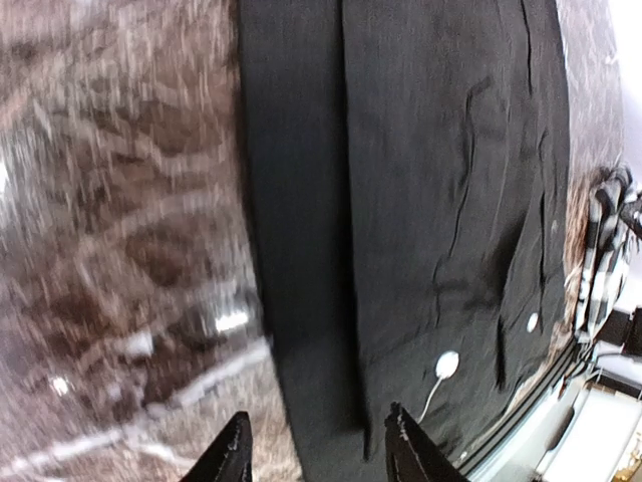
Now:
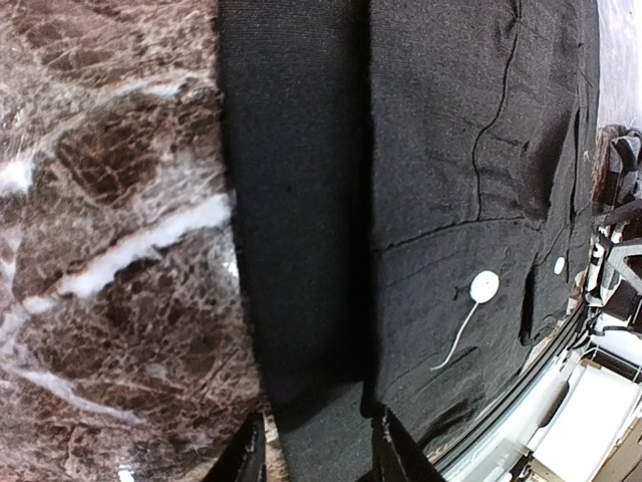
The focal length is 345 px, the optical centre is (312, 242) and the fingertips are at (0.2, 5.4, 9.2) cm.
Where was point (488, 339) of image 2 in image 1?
[456, 399]
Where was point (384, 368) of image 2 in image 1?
[375, 430]
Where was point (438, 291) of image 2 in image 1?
[409, 377]
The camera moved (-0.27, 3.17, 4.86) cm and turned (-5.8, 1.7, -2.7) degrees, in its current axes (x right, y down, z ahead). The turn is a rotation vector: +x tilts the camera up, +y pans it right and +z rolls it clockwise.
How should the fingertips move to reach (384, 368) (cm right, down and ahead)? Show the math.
In image 1: (375, 430)
Lens distortion: too large to triangulate
Depth ≈ 10.3 cm
Right of the camera ≈ 2.3 cm
Down from the camera ≈ 4.0 cm
Offset = (right, down, depth) - fingertips = (2.3, 4.0, 10.3) - (0.2, 5.4, 9.2) = (2.1, -1.4, 1.1) cm
Between the fingers? no
